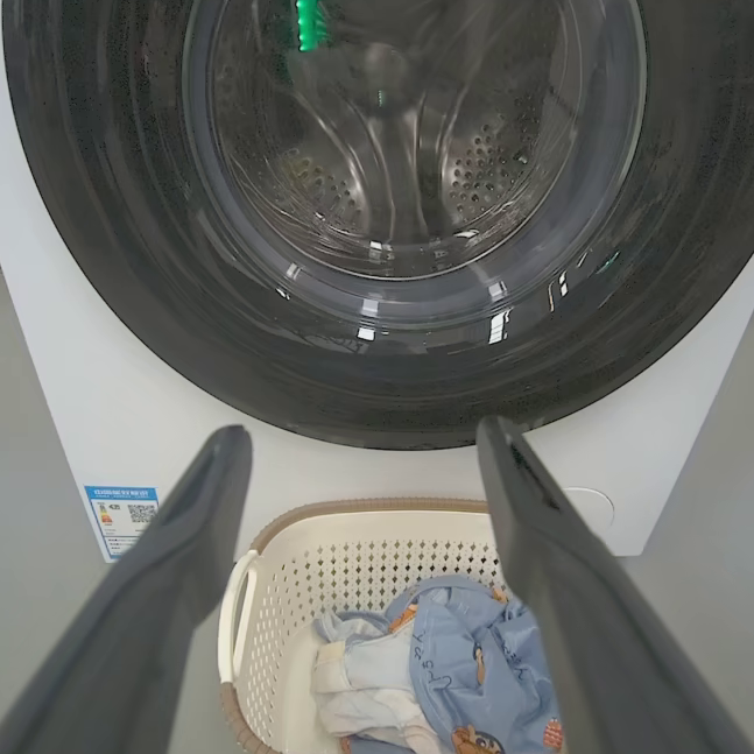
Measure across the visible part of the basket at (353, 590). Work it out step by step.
Actual size: about 24.6 cm
Edges: (231, 726), (437, 499)
Size in the image = sqrt((437 - 231)^2 + (726 - 499)^2) = 307 px
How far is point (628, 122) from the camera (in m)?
0.369
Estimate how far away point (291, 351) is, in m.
0.429
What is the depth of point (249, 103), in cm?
39.5
